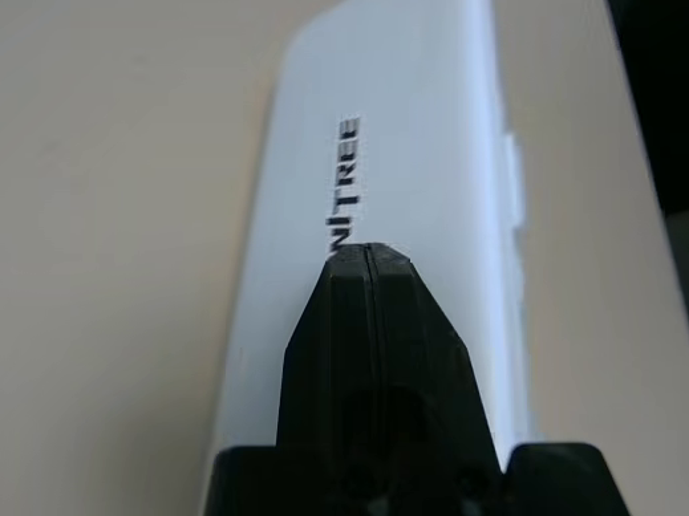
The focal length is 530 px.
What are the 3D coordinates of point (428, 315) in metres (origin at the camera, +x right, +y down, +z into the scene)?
(0.014, 0.009, 0.087)

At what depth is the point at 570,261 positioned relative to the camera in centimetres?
19.5

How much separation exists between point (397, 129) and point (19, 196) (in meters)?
0.152

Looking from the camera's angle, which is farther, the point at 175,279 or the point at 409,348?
the point at 175,279

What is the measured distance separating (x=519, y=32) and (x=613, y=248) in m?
0.120

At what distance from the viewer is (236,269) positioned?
0.187 meters

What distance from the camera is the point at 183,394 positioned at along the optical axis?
0.166 metres

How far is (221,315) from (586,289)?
12.9cm

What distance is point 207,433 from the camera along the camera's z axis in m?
0.162

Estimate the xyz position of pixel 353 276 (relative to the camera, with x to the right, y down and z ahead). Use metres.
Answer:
(0.002, 0.003, 0.095)

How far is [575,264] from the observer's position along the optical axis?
195mm

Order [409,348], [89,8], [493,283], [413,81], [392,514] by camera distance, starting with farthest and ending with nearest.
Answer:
[89,8], [413,81], [493,283], [409,348], [392,514]

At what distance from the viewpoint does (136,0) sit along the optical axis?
0.254 metres

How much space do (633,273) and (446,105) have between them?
10.8cm

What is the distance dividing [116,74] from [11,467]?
16.5cm

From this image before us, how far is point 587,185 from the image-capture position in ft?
0.697

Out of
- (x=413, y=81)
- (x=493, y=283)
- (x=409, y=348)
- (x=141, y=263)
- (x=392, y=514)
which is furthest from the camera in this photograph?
(x=141, y=263)

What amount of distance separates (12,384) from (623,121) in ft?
0.841

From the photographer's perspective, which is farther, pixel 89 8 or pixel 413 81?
pixel 89 8

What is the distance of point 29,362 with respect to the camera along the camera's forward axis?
0.169m

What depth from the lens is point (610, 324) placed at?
0.184m

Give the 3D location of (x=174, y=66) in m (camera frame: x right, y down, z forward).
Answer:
(-0.078, -0.087, 0.235)

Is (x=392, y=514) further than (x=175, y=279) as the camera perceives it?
No
